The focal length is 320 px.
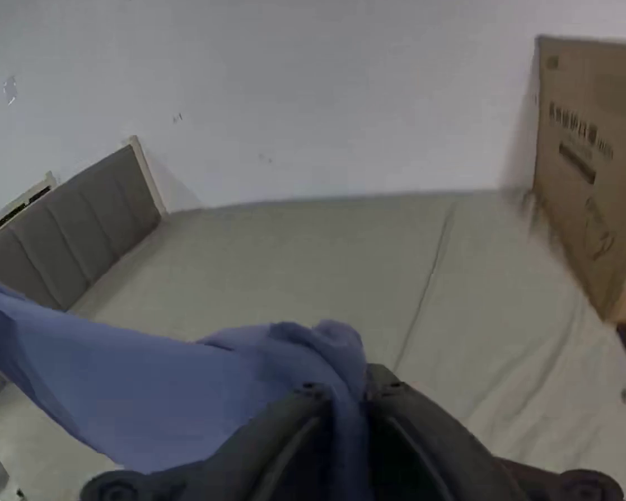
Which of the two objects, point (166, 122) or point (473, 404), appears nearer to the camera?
point (473, 404)

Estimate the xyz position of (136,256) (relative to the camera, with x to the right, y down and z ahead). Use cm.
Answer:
(-66.2, 2.5, 108.2)

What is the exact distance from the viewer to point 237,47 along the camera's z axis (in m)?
0.895

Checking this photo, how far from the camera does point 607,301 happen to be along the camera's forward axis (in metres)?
0.424

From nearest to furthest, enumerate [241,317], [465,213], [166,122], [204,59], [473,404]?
[473,404] → [241,317] → [465,213] → [204,59] → [166,122]

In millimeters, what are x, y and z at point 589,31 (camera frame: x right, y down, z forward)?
(786, -643, 525)

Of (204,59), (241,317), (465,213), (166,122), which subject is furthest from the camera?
(166,122)

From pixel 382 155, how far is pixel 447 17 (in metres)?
0.485

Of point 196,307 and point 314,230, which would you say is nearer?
point 196,307

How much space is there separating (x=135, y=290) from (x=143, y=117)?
735mm

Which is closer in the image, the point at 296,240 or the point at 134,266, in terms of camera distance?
the point at 296,240

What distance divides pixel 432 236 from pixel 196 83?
958 millimetres

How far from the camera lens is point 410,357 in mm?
511

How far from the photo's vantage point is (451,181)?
3.167ft

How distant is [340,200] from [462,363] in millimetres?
722

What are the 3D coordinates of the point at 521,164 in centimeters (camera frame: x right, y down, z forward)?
(67.0, -27.6, 85.3)

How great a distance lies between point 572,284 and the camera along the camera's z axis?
526mm

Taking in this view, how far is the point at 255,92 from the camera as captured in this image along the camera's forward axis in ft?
3.190

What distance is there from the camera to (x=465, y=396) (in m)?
0.423

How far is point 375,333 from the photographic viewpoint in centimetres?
57.5

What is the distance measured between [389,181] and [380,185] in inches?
1.42

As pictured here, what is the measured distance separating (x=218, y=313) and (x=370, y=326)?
0.356 metres

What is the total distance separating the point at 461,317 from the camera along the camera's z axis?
0.553 m
